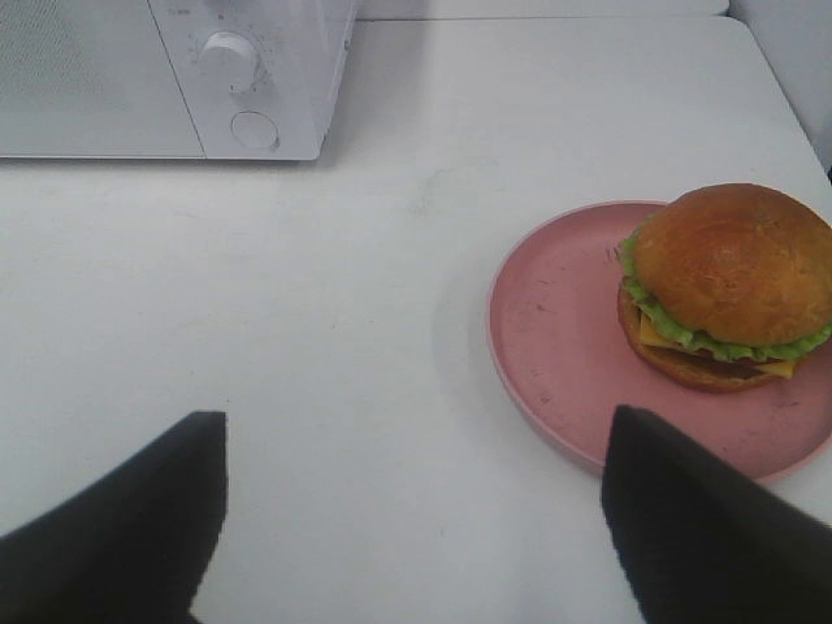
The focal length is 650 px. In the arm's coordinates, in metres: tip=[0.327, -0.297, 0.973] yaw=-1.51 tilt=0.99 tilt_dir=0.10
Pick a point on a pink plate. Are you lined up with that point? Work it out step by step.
Pink plate: pixel (558, 337)
Where the gripper would land if lowered straight down: below the image
Error right in the image ≈ 0.087 m
Error up in the image ≈ 0.173 m
Image right, in the arm's axes = (cos(yaw), sin(yaw)) = (cos(-1.51), sin(-1.51)) = (0.061, -0.998)
Image up, in the arm's axes = (-sin(yaw), cos(yaw)) = (0.998, 0.061)
Move = error right * image right + error up * image up = 0.087 * (0.061, -0.998) + 0.173 * (0.998, 0.061) = (0.178, -0.076) m
Goal = tip + move = (0.327, -0.297) + (0.178, -0.076) = (0.505, -0.373) m
Length of the move = sqrt(0.178^2 + (-0.076)^2) = 0.194 m
Lined up (within 0.02 m)? 0.194 >= 0.02, so no
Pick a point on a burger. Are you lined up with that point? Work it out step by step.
Burger: pixel (729, 281)
Where the gripper would land if lowered straight down: below the image
Error right in the image ≈ 0.153 m
Error up in the image ≈ 0.147 m
Image right, in the arm's axes = (cos(yaw), sin(yaw)) = (cos(-1.51), sin(-1.51)) = (0.061, -0.998)
Image up, in the arm's axes = (-sin(yaw), cos(yaw)) = (0.998, 0.061)
Move = error right * image right + error up * image up = 0.153 * (0.061, -0.998) + 0.147 * (0.998, 0.061) = (0.156, -0.144) m
Goal = tip + move = (0.327, -0.297) + (0.156, -0.144) = (0.483, -0.441) m
Length of the move = sqrt(0.156^2 + (-0.144)^2) = 0.212 m
Lined up (within 0.02 m)? 0.212 >= 0.02, so no
